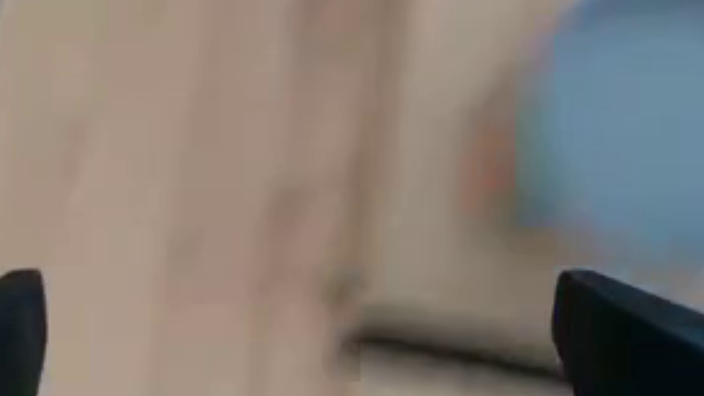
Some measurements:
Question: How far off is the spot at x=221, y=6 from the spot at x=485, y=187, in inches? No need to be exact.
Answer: It's about 8 inches.

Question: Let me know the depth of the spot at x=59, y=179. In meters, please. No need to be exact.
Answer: Around 0.35 meters.

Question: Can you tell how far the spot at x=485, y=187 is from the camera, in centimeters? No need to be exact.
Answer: The depth is 22 centimeters.

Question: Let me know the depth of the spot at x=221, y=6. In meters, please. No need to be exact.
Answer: It's roughly 0.36 meters from the lens.

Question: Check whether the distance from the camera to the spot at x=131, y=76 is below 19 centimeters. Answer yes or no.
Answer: no

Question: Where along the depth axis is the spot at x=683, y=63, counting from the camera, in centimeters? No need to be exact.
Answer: It's 16 centimeters away.

